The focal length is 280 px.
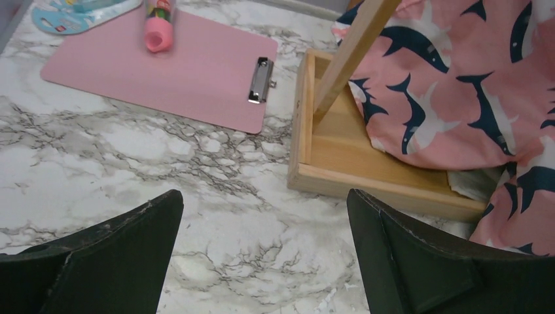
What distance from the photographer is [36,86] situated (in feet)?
1.222

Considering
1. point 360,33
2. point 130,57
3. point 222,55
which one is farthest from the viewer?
point 222,55

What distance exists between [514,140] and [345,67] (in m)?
0.247

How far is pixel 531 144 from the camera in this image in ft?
1.164

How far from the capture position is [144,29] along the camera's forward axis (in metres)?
0.424

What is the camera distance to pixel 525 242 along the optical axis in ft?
1.266

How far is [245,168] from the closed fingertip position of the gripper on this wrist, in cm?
25.6

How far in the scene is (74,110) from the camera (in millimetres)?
372

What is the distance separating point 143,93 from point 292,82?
24.0 centimetres

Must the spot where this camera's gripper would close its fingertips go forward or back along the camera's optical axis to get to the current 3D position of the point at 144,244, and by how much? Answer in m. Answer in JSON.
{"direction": "back", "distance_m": 0.045}

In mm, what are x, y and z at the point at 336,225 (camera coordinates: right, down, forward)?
(80, 92, 400)

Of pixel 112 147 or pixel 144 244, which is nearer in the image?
pixel 144 244

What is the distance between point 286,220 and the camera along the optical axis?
38.4cm

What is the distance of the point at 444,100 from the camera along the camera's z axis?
447 mm

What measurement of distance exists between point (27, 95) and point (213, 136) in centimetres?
24.2

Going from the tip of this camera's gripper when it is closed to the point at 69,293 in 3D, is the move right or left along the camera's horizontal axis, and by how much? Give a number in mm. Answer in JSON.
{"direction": "left", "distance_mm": 43}

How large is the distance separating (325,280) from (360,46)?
0.286m

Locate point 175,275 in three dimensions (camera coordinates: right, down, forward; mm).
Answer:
(-119, 130, 320)

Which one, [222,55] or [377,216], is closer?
[377,216]

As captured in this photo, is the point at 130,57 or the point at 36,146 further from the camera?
the point at 130,57

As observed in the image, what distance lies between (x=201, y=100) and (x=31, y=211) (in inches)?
9.66

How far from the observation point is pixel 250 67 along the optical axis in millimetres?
484

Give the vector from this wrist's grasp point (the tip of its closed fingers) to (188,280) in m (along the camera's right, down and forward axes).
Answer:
(-0.097, 0.118, 0.172)

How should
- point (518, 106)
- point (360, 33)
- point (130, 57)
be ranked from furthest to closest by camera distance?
point (130, 57) > point (518, 106) > point (360, 33)

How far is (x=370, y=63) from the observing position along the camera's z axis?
0.481m

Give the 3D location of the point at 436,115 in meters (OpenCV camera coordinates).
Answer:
(0.252, -0.072, 0.453)

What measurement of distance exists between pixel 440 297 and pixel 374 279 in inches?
1.84
